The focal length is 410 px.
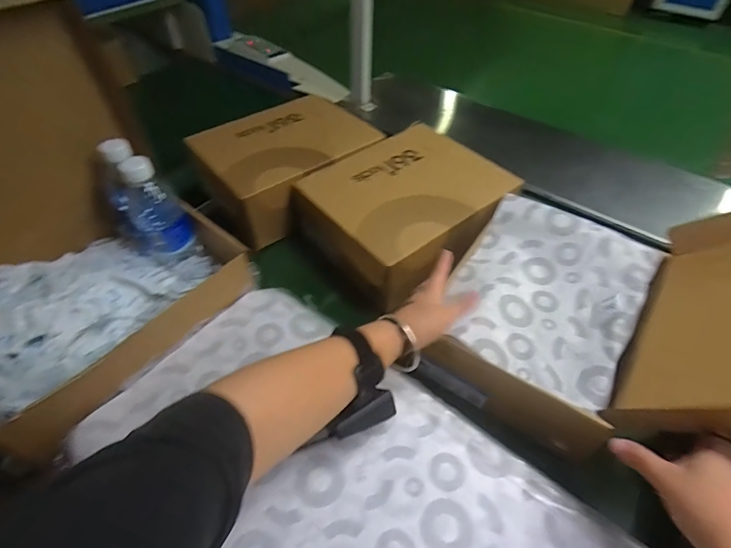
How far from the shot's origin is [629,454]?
34.5 centimetres

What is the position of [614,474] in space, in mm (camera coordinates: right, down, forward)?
(280, 226, 459)

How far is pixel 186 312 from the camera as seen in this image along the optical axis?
1.579 feet

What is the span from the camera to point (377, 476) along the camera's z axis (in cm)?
41.0

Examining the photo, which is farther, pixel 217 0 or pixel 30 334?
pixel 217 0

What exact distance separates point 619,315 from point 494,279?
0.155 m

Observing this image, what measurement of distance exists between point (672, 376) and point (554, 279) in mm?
173

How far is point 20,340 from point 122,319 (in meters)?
0.102

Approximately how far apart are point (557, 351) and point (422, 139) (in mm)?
410

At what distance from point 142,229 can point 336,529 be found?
17.15 inches

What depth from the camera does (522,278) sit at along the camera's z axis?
0.561 metres

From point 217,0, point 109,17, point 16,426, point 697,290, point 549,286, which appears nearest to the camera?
point 16,426

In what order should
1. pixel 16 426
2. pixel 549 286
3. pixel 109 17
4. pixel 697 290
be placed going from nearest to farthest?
pixel 16 426, pixel 697 290, pixel 549 286, pixel 109 17

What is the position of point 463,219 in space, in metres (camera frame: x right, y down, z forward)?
(0.144, -0.080, 0.600)

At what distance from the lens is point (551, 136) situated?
93.8 centimetres

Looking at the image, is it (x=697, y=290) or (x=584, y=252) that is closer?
(x=697, y=290)

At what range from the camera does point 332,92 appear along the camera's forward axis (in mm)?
1186

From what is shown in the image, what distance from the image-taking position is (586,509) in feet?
1.319

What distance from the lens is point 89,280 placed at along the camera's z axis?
0.518 m

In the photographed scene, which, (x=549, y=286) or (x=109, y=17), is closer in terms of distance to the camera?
(x=549, y=286)

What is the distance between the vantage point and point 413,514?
0.389 m

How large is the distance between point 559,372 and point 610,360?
6.1 centimetres

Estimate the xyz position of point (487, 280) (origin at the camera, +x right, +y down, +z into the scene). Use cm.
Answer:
(16.3, 0.8, 54.8)
